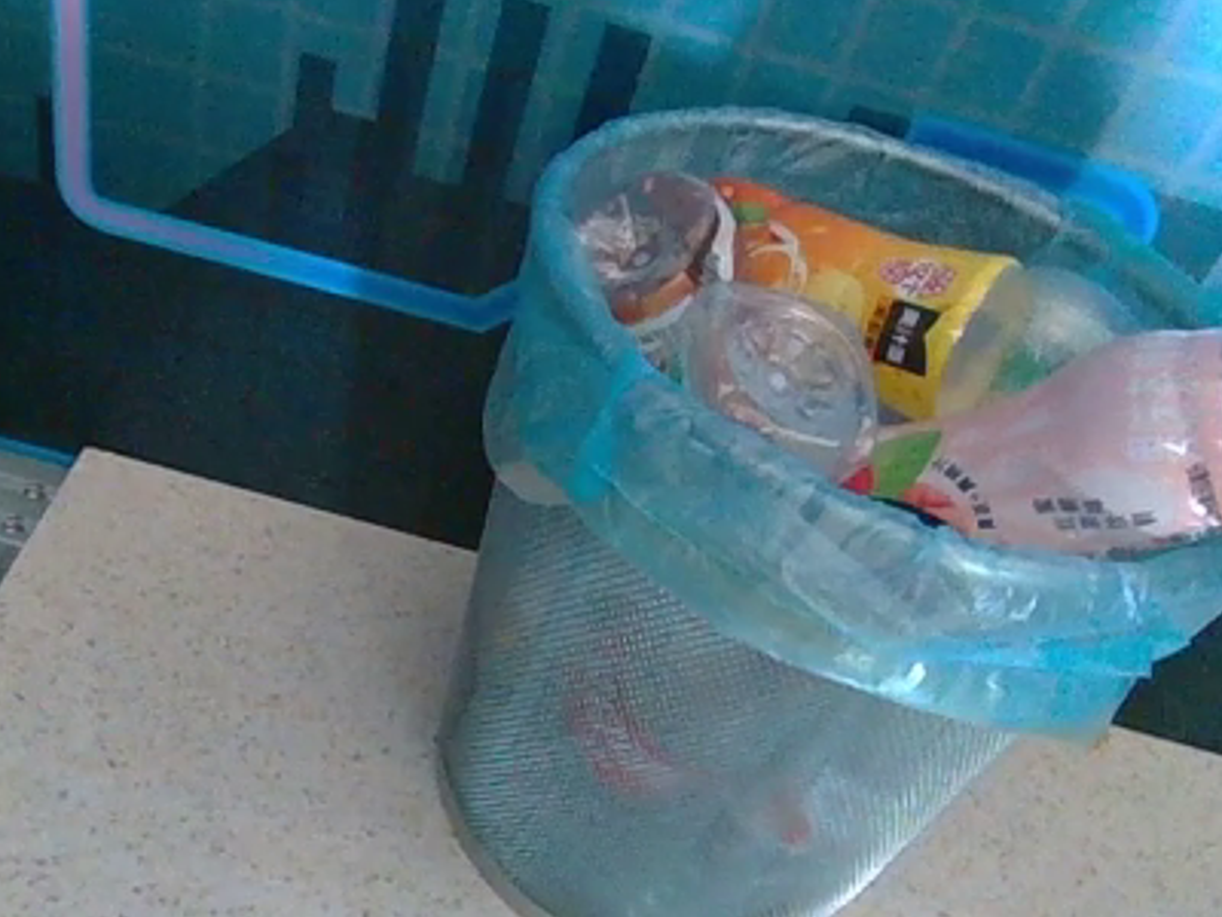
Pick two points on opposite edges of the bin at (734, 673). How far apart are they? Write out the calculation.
Real size ≈ 22.7 cm
Opposite edges: (491, 511), (1213, 614)
Apparent size = √((1213 − 491)² + (614 − 511)²) = 729 px
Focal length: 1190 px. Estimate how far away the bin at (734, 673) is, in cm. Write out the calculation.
Depth = focal length × real size / apparent size = 1190 × 22.7 / 729 = 37.1 cm
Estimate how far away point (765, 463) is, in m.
0.30
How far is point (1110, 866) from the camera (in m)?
0.63
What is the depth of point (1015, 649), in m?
0.32
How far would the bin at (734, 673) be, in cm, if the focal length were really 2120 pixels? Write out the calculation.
Depth = focal length × real size / apparent size = 2120 × 22.7 / 729 = 66.0 cm
